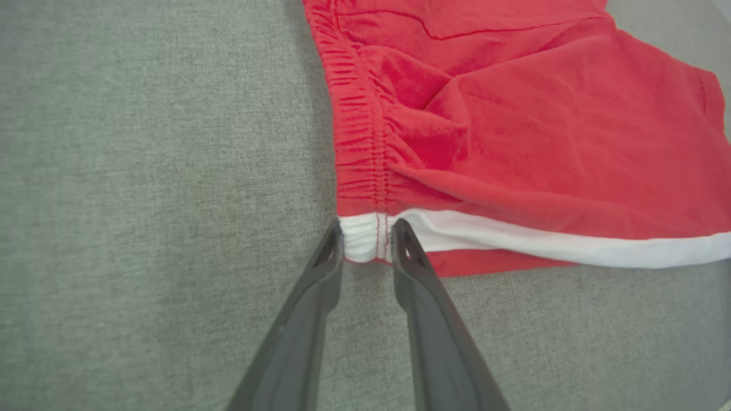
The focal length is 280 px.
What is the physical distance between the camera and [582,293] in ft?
0.422

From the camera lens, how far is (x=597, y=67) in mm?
167

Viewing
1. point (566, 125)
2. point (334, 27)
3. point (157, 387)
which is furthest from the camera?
point (566, 125)

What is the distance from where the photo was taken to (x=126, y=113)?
0.334 ft

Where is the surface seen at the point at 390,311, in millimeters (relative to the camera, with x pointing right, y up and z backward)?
(10, -43, -105)

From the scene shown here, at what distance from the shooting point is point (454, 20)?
147 millimetres

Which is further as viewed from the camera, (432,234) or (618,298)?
(618,298)

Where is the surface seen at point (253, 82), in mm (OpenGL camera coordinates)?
(-46, 48, -116)

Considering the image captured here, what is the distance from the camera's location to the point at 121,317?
86mm

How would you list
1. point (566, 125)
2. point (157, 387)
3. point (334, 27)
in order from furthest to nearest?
point (566, 125)
point (334, 27)
point (157, 387)

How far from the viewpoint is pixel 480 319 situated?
0.113 m

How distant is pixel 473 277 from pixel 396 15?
127 mm

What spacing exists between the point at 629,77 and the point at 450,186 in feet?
0.588

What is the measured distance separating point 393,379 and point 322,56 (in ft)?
0.416

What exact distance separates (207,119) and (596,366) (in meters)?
0.203

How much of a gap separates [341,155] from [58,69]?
4.64 inches

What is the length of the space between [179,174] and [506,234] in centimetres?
13.1

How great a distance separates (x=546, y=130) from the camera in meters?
0.138

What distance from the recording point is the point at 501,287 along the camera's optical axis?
0.388 ft

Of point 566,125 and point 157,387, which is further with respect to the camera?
point 566,125

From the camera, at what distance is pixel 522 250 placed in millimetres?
119

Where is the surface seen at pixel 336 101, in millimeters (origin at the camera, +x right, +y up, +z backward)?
(-10, 35, -102)
